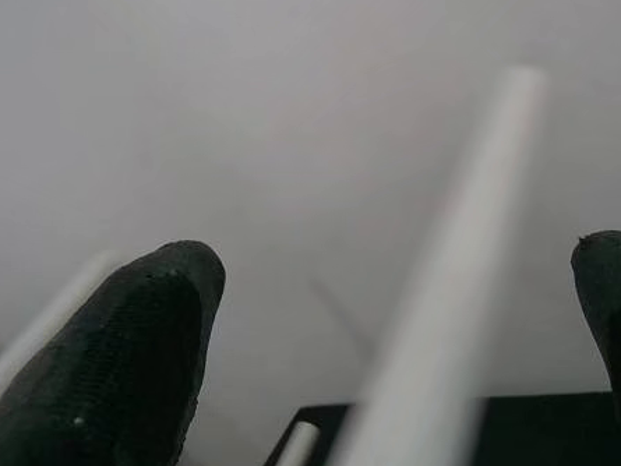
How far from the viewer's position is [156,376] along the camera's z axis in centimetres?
7.5

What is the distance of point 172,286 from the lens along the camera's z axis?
0.277ft

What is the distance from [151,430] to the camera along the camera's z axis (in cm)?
7.2

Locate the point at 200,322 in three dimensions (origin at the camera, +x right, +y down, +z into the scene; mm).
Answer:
(-17, 14, 91)

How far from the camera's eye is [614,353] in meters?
0.08

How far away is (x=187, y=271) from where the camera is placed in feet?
0.29

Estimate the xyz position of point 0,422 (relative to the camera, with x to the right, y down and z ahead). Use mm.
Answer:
(-32, 19, 63)

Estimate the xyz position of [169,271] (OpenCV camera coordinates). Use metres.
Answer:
(-0.020, 0.005, 0.086)

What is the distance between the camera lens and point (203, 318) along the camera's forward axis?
0.305ft

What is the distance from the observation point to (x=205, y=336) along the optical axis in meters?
0.10

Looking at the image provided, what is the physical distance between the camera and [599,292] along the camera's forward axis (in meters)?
0.09

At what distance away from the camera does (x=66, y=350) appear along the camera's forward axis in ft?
0.23
